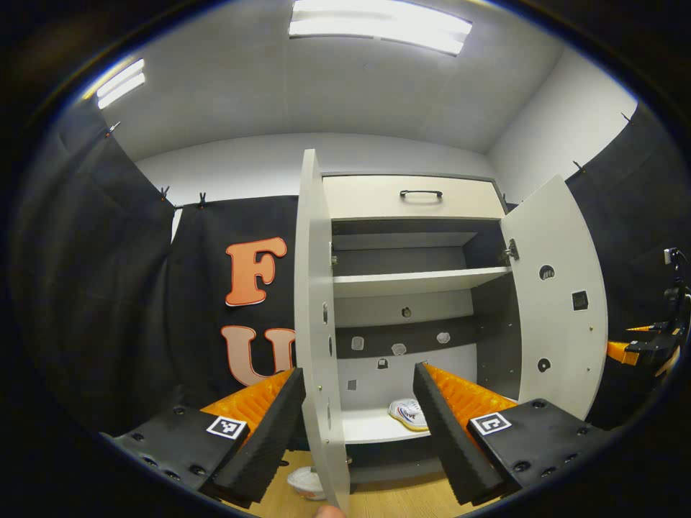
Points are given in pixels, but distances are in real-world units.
What's the spatial distance between the spot at pixel column 302, row 108 and the spot at pixel column 468, row 132? Answer in a sentence.
The spot at pixel column 302, row 108 and the spot at pixel column 468, row 132 are 1.78 m apart.
distance the spot at pixel column 251, row 228 and the spot at pixel column 443, row 111
Answer in a sentence.
A straight line from the spot at pixel column 251, row 228 to the spot at pixel column 443, row 111 would be 2.20 m long.
The spot at pixel column 400, row 432 and the spot at pixel column 468, row 132: which of them is farther from the lens? Answer in a sentence.
Of the spot at pixel column 400, row 432 and the spot at pixel column 468, row 132, the one farther from the camera is the spot at pixel column 468, row 132.
Camera-wise, the spot at pixel column 443, row 111 or the spot at pixel column 549, row 222, which is closer? Answer in a sentence.
Comparing how far the spot at pixel column 443, row 111 and the spot at pixel column 549, row 222 are from the camera, the nearer is the spot at pixel column 549, row 222.
Does the camera see the spot at pixel column 251, row 228 from a shorter distance than the spot at pixel column 302, row 108? Answer yes or no.
yes
So how far away from us is the spot at pixel column 331, row 108 in this picture? Answer in a sentence.
From where the picture was taken, the spot at pixel column 331, row 108 is about 1.75 m away.
